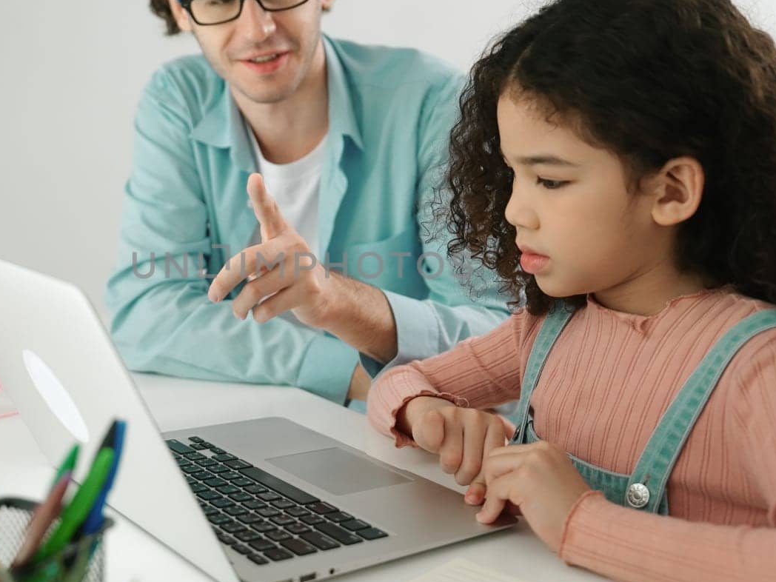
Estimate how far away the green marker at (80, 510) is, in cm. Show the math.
Edges: (113, 450), (46, 560)
Physical span parallel to the image plane: about 5.8 cm
Span in the image = sqrt((113 - 46)^2 + (560 - 450)^2) = 129 px
Focal length: about 1070 px
Depth = focal length * physical span / span in the image = 1070 * 5.8 / 129 = 48.1 cm
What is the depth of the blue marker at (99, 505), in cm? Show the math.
Edges: (119, 419), (90, 534)
Physical span parallel to the image plane: about 5.4 cm
Span in the image = sqrt((119 - 90)^2 + (534 - 419)^2) = 119 px
Depth = focal length * physical span / span in the image = 1070 * 5.4 / 119 = 48.6 cm
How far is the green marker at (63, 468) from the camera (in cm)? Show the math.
Edges: (78, 444), (52, 487)
Physical span parallel to the image plane: about 2.3 cm
Span in the image = sqrt((78 - 52)^2 + (487 - 444)^2) = 50 px
Depth = focal length * physical span / span in the image = 1070 * 2.3 / 50 = 49.2 cm
